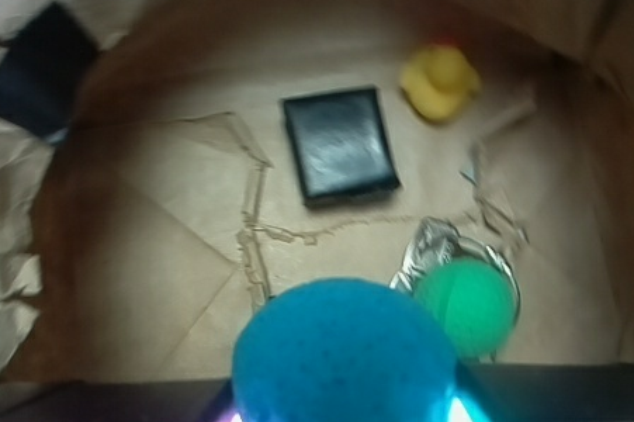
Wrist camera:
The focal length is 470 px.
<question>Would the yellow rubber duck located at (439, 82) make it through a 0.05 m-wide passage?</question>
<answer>yes</answer>
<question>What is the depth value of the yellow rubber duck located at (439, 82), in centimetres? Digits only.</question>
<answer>22.2</answer>
